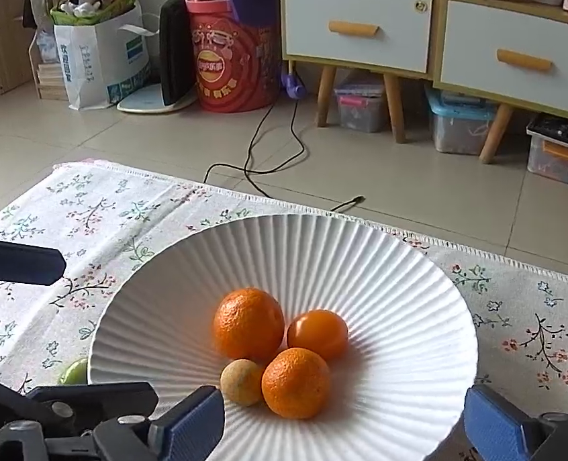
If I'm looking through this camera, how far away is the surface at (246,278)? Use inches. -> 12.7 in
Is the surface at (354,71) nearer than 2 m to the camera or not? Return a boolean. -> true
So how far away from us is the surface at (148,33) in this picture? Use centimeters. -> 144.1 cm
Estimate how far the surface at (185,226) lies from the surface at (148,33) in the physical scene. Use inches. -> 48.9 in
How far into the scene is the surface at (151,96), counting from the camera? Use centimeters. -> 154.4 cm
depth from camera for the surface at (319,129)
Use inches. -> 50.8 in
